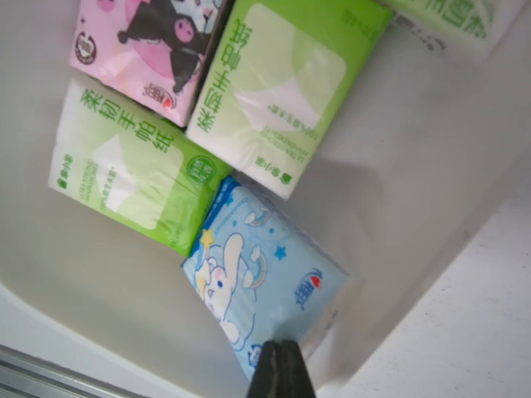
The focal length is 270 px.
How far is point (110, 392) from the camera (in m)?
0.224
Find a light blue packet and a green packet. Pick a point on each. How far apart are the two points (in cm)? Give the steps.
Light blue packet: pixel (270, 285), depth ≈ 10.1 cm
Green packet: pixel (127, 166), depth ≈ 12.0 cm
Gap across the image ≈ 7.8 cm
Depth gap = 12.0 - 10.1 = 1.9 cm
Total distance = √(gap across the image² + depth gap²) = √(7.8² + 1.9²) = 8.0 cm
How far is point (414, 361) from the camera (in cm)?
17.1
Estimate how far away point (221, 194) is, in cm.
12.7
